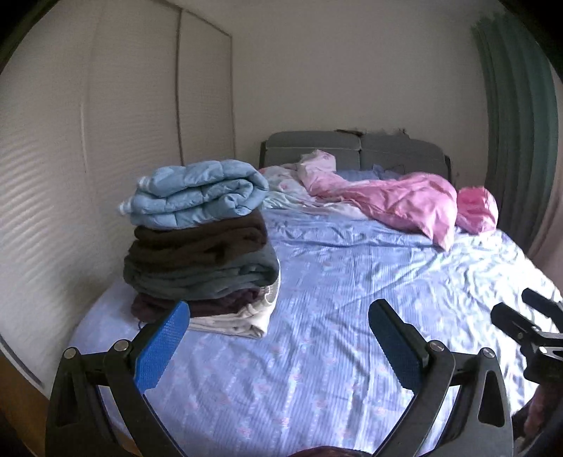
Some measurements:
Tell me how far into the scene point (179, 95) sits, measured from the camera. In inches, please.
52.0 in
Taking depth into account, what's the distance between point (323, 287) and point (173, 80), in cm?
178.2 cm
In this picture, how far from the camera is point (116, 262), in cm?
104.6 cm
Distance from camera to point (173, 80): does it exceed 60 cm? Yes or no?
yes
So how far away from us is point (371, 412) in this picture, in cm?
24.5 cm
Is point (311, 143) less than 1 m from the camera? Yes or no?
no
